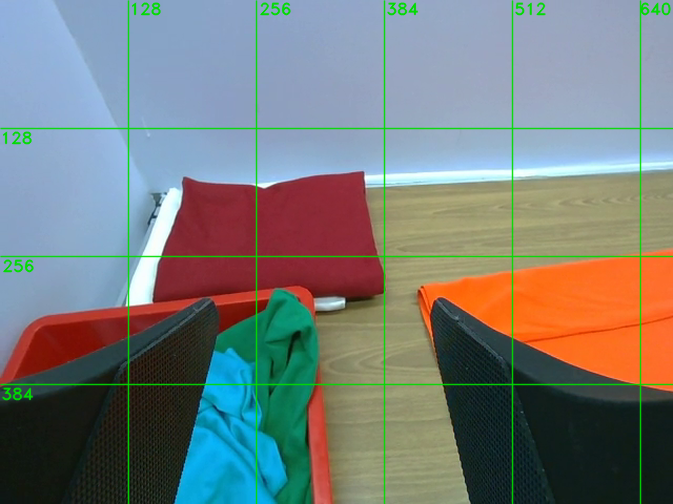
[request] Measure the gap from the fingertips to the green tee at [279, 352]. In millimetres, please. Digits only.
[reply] 220
